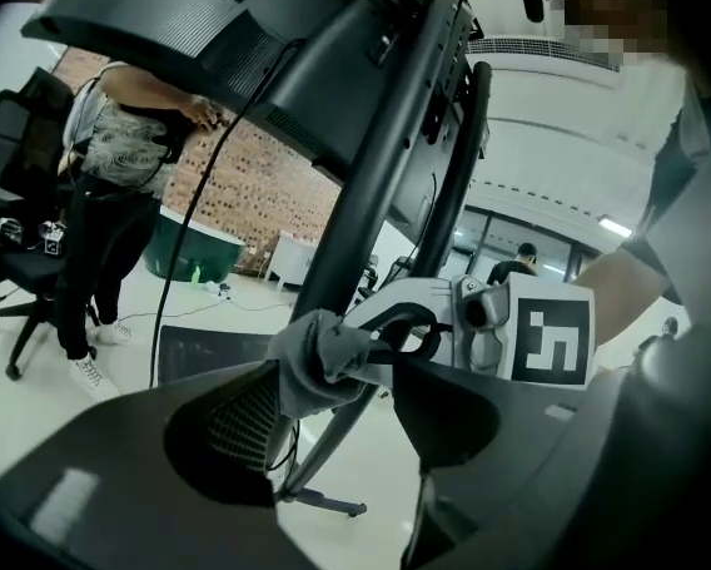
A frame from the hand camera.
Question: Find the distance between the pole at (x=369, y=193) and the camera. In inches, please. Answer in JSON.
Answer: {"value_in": 6.1}

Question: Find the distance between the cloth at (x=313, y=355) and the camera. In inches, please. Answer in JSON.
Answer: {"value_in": 5.0}

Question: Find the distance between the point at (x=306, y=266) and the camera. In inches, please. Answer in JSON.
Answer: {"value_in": 109.8}

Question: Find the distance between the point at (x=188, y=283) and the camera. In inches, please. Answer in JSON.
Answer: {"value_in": 58.6}

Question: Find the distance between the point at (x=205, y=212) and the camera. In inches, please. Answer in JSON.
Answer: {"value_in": 71.7}

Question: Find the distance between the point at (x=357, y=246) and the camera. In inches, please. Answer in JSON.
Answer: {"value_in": 6.5}

